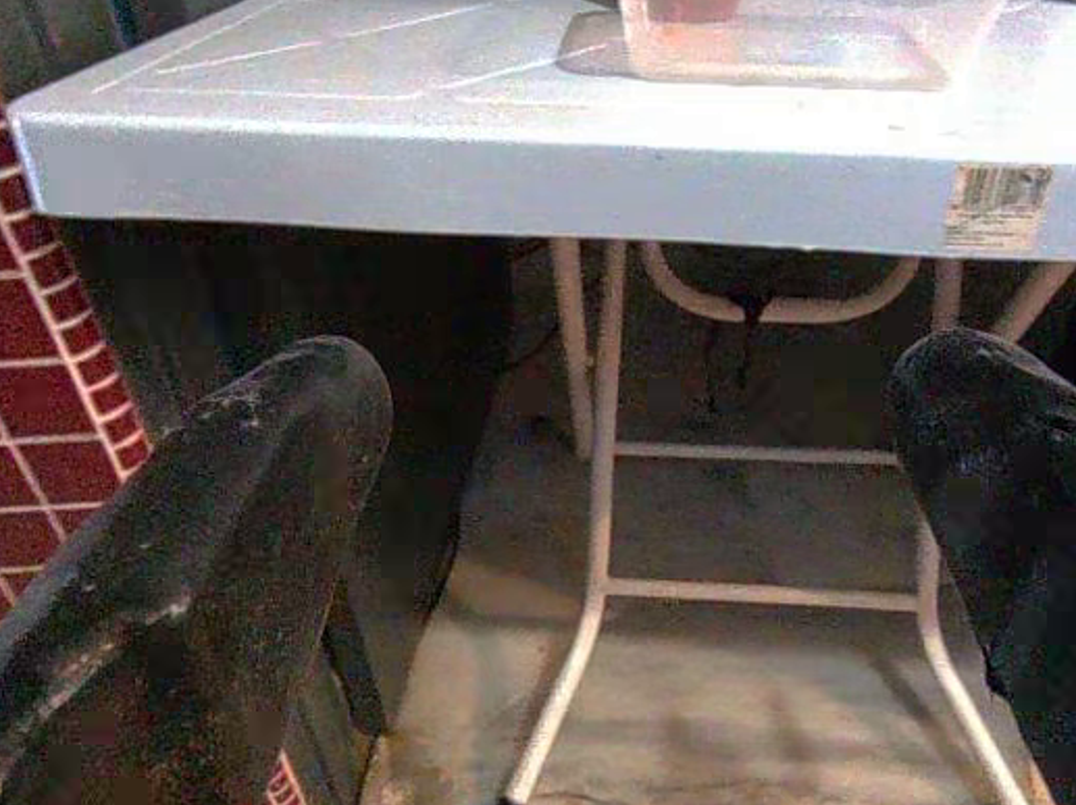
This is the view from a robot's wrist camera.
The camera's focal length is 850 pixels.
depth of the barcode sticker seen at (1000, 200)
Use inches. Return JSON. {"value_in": 11.4}
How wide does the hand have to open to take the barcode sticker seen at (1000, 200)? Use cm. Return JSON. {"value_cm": 3.1}
